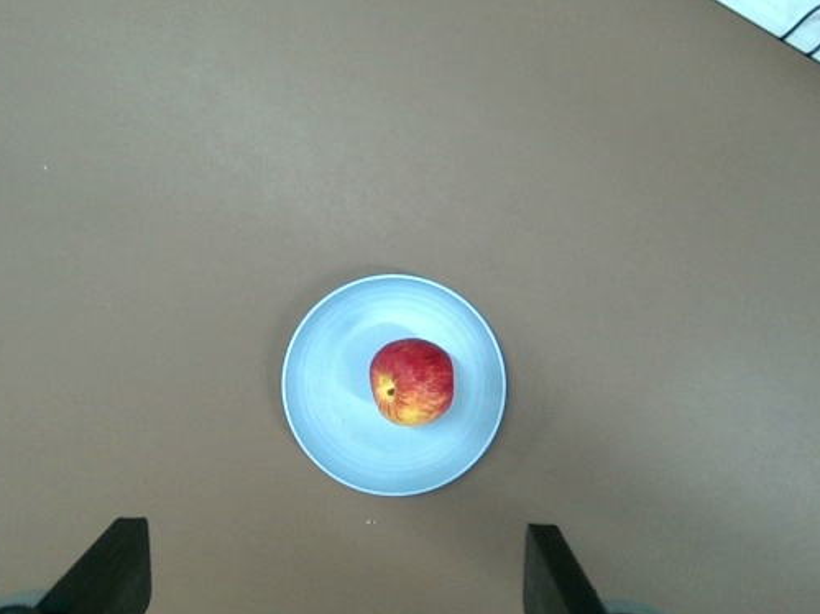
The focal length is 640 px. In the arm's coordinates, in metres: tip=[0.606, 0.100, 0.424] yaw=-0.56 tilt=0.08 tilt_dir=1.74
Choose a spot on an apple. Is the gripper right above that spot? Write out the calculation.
Apple: at (411, 370)
Going straight down, the gripper lands at: (391, 384)
Offset right in the image ≈ 0.017 m
Offset up in the image ≈ 0.013 m
Image right, in the arm's axes = (cos(yaw), sin(yaw)) = (cos(-0.56), sin(-0.56)) = (0.847, -0.531)
Image up, in the arm's axes = (-sin(yaw), cos(yaw)) = (0.531, 0.847)
Move = offset right * image right + offset up * image up = 0.017 * (0.847, -0.531) + 0.013 * (0.531, 0.847) = (0.021, 0.002) m
New position = tip + move = (0.606, 0.100) + (0.021, 0.002) = (0.627, 0.102) m
Length of the move = sqrt(0.021^2 + 0.002^2) = 0.021 m
Lined up (within 0.02 m)? 0.021 >= 0.02, so no
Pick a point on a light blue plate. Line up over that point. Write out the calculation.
Light blue plate: at (378, 457)
Going straight down, the gripper lands at: (391, 384)
Offset right in the image ≈ -0.015 m
Offset up in the image ≈ -0.074 m
Image right, in the arm's axes = (cos(yaw), sin(yaw)) = (cos(-0.56), sin(-0.56)) = (0.847, -0.531)
Image up, in the arm's axes = (-sin(yaw), cos(yaw)) = (0.531, 0.847)
Move = offset right * image right + offset up * image up = -0.015 * (0.847, -0.531) + (-0.074) * (0.531, 0.847) = (-0.052, -0.055) m
New position = tip + move = (0.606, 0.100) + (-0.052, -0.055) = (0.554, 0.045) m
Length of the move = sqrt((-0.052)^2 + (-0.055)^2) = 0.076 m
Lined up before the move (within 0.02 m)? 0.076 >= 0.02, so no
